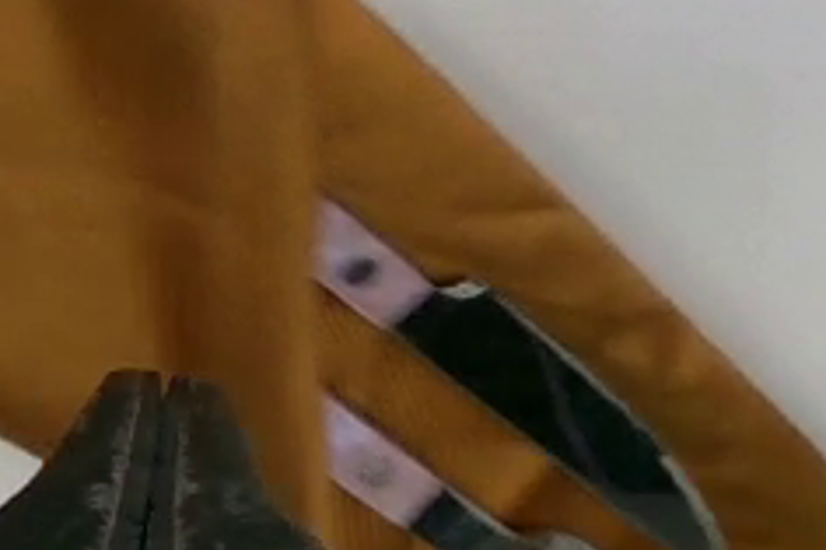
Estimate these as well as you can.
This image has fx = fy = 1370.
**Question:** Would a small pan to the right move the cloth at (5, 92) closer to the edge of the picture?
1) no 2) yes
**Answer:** 2) yes

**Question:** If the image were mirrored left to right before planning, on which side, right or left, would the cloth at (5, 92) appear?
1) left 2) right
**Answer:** 2) right

